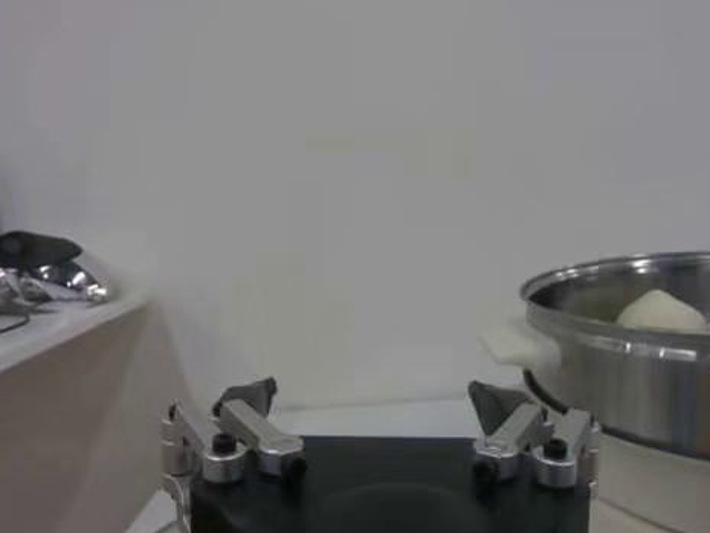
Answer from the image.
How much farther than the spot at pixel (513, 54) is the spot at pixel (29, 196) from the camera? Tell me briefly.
Close to 0.111 m.
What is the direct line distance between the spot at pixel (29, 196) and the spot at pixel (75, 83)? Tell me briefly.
Just about 0.195 m.
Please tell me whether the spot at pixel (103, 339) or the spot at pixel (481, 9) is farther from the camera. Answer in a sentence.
That's the spot at pixel (103, 339).
